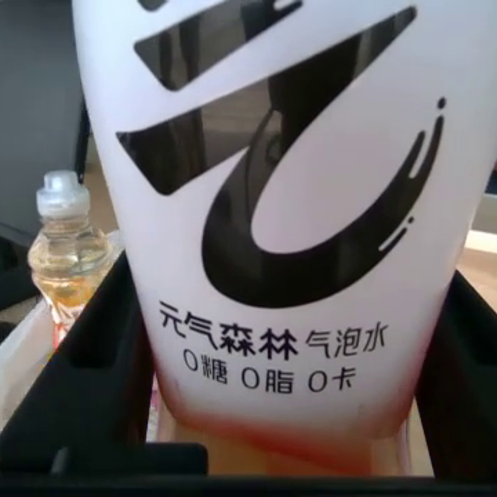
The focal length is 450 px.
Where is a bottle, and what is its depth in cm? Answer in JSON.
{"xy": [69, 254], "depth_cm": 33.6}
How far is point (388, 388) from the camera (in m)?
0.08
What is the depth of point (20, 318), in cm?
56.8
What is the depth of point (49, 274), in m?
0.34
